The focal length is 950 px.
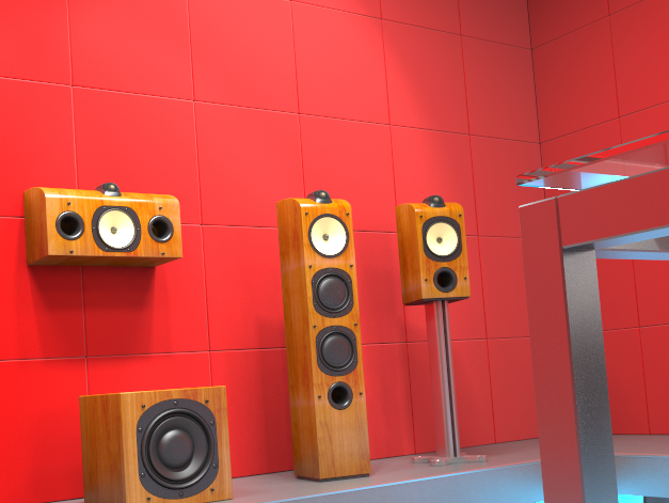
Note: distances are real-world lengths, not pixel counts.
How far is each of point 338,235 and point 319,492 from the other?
3.19ft

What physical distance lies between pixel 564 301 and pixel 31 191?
306 cm

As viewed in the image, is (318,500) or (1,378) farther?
(1,378)

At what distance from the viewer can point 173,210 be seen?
11.2 ft

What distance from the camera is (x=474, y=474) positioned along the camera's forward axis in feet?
10.9

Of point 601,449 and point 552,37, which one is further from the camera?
point 552,37

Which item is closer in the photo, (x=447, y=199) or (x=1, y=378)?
(x=1, y=378)

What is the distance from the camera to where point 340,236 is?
3465mm

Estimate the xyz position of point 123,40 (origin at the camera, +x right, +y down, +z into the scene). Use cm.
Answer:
(-81, -81, 367)

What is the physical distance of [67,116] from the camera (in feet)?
11.4

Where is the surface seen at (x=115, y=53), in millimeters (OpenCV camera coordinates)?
(-833, -748, 3641)

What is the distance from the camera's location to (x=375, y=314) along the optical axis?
4.17 meters

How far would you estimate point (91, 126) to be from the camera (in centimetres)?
353

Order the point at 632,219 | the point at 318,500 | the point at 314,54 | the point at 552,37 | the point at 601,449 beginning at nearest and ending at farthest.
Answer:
1. the point at 632,219
2. the point at 601,449
3. the point at 318,500
4. the point at 314,54
5. the point at 552,37

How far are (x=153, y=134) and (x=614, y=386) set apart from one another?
2.47 m

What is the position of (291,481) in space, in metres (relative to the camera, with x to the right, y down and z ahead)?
(-0.16, 0.83, 3.39)

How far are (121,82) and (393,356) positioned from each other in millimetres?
1640

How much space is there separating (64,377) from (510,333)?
225 cm

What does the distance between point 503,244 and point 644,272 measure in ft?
2.24

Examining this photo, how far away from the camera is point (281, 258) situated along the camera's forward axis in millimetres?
3576

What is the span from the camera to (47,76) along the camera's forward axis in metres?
3.47

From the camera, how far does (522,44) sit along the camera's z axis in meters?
5.00

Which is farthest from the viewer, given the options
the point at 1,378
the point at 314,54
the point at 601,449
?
the point at 314,54
